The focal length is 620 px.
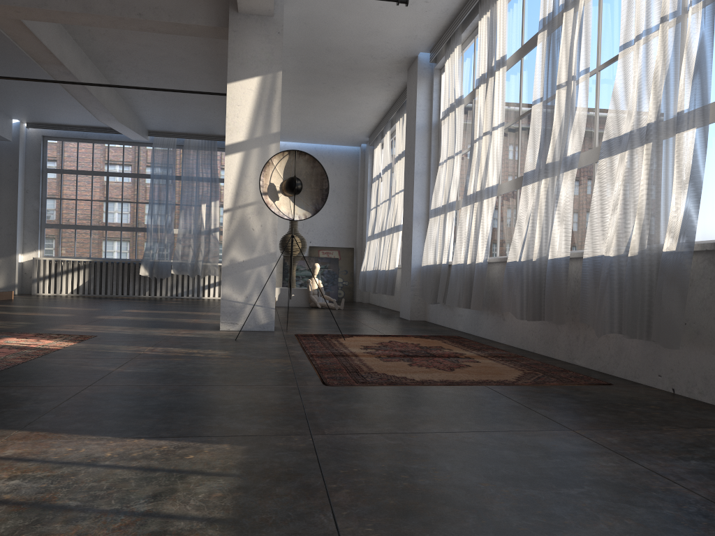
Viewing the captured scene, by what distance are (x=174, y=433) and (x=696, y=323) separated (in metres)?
2.78

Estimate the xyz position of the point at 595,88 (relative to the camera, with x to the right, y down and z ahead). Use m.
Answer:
(1.65, -1.51, 4.82)

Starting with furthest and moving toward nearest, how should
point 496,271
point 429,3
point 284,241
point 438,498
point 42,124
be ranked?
1. point 42,124
2. point 284,241
3. point 429,3
4. point 496,271
5. point 438,498

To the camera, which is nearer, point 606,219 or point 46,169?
point 606,219

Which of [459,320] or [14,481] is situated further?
[459,320]

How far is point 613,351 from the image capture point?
4253mm

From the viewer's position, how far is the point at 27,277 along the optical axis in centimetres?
1457

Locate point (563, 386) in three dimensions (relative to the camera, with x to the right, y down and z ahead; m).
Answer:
(1.08, 0.63, 3.72)

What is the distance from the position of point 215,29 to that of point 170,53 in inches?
116

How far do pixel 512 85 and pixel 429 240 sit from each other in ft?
8.90

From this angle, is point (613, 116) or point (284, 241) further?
point (284, 241)

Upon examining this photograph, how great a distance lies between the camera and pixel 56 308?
31.2 ft

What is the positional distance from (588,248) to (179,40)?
7.20 meters

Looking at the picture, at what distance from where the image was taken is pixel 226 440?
7.54ft

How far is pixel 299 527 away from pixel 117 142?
50.0 ft

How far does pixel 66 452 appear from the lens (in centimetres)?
209

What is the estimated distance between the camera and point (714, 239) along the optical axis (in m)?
3.49

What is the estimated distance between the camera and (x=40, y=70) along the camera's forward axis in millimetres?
10453

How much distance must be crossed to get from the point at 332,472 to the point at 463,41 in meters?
7.33

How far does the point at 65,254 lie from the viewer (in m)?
14.7

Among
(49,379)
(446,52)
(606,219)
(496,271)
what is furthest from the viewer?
(446,52)

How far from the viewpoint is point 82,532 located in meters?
1.46

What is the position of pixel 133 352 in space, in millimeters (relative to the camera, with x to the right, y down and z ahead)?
(-1899, 540, 4683)
